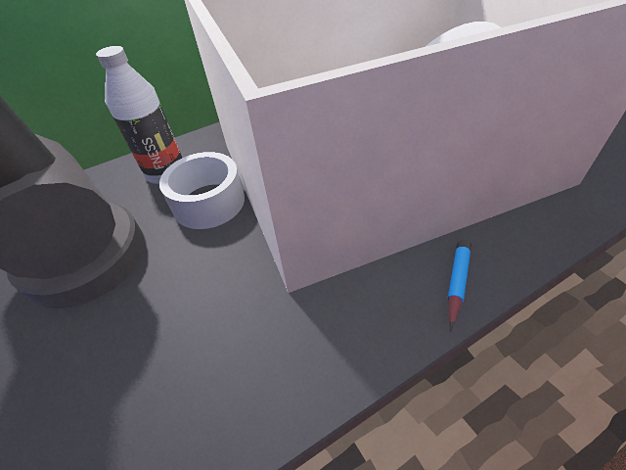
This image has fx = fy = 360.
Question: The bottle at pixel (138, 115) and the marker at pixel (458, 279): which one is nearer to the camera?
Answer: the marker

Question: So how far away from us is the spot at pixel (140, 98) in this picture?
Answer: 44 cm

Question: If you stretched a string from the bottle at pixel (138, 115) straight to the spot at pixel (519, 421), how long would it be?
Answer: 102 cm

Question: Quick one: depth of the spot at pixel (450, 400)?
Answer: 92 cm

